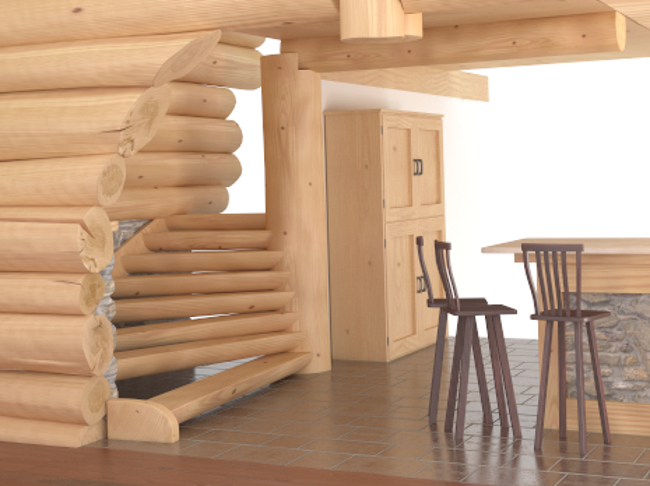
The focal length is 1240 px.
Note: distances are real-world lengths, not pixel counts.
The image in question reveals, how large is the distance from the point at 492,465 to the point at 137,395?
3636 millimetres

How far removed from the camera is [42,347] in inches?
330

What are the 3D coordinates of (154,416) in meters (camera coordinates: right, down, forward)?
(-1.17, 1.19, 8.47)

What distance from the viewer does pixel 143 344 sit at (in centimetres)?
1002

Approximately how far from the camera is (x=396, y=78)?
13841 mm

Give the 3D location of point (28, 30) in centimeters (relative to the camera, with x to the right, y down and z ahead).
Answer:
(-204, -147, 836)

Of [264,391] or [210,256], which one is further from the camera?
[210,256]

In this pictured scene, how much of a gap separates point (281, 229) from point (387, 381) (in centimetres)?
168

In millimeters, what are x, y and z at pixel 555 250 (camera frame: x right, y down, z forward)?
(1433, 44, 7918)

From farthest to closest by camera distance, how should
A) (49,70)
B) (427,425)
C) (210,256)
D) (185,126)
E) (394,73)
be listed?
(394,73), (185,126), (210,256), (427,425), (49,70)

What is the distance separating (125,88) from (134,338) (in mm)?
2465

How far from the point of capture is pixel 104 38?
8.23 meters

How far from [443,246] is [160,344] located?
290 centimetres

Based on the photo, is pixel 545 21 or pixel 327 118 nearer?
pixel 545 21

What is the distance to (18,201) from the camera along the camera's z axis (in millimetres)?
8619

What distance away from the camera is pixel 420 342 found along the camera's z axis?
12.7 metres

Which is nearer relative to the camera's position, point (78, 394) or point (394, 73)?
point (78, 394)

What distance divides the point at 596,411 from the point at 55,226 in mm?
3869

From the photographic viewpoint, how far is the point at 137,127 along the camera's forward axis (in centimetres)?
836

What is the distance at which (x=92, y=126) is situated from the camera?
8.27 meters

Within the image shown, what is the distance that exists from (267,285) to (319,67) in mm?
2028

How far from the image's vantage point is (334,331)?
477 inches

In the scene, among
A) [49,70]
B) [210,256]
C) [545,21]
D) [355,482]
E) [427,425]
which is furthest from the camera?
[210,256]
